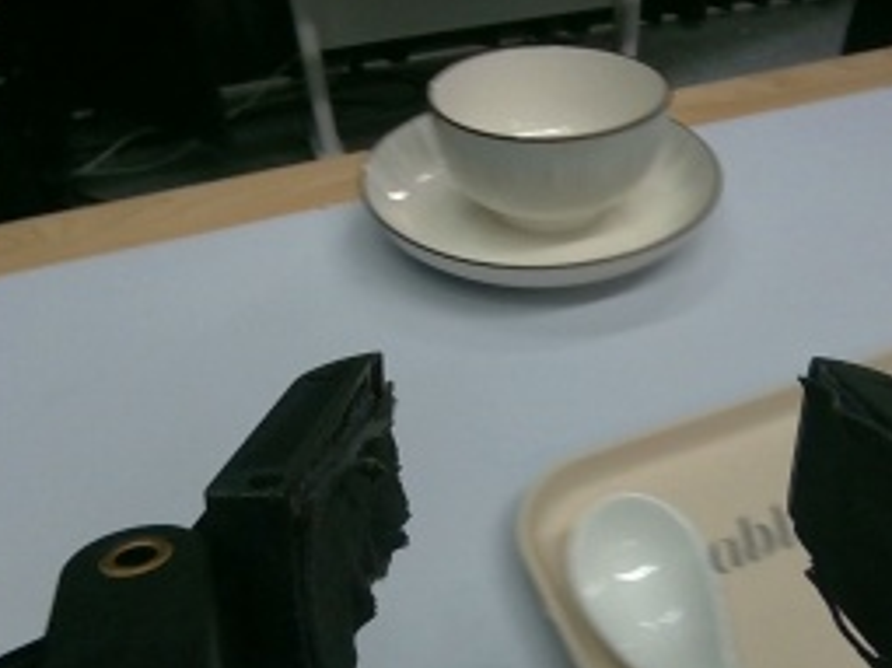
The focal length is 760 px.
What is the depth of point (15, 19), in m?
1.64
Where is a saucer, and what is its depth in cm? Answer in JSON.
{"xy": [439, 225], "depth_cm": 38.6}
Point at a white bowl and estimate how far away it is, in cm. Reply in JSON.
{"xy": [554, 113], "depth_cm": 40.3}
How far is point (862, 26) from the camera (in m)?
1.42
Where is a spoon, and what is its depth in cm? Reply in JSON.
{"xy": [634, 554], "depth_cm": 25.2}
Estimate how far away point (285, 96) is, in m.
1.98
